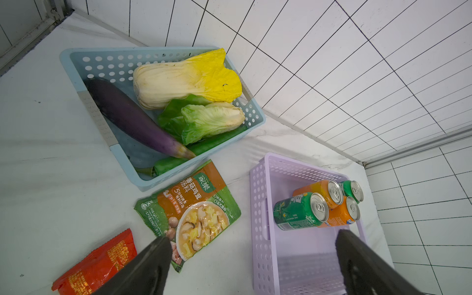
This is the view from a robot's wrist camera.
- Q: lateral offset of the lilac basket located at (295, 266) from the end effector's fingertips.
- right: 121 millimeters
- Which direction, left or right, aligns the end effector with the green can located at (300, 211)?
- right
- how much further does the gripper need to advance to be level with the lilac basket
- 169 millimeters
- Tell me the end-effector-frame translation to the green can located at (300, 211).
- right: 113 millimeters, then down: 168 millimeters, then forward: 181 millimeters
